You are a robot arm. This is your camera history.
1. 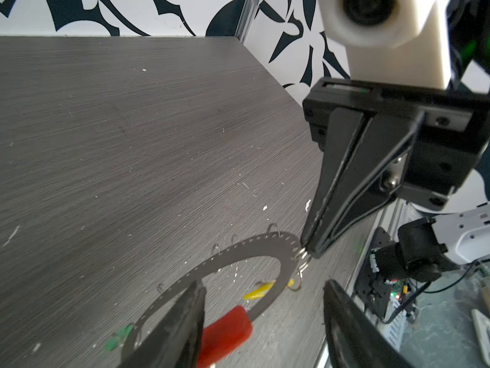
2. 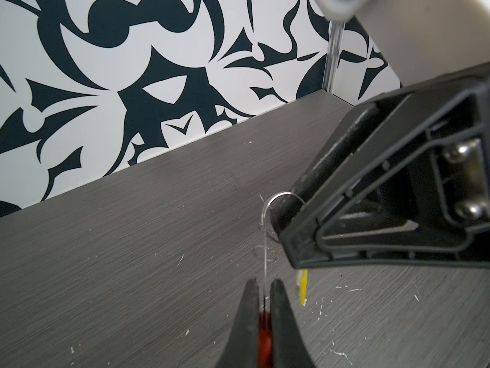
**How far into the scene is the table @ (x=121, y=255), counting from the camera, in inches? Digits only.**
17.6

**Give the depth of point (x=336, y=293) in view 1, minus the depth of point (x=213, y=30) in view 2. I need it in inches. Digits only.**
-18.2

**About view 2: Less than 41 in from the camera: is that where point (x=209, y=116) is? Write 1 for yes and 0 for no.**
1

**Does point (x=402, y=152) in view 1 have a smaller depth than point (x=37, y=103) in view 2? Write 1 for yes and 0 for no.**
1

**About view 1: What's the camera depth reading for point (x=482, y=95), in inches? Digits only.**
3.5

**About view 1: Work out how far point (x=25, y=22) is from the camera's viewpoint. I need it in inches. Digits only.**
16.2

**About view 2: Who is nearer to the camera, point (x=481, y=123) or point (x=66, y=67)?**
point (x=481, y=123)

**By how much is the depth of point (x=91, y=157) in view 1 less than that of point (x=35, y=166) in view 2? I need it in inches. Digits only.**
8.5

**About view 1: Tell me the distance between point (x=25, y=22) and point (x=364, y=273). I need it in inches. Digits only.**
31.3

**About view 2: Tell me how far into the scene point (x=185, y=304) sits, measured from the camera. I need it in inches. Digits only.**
14.6

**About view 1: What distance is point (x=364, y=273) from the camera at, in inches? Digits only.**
16.0

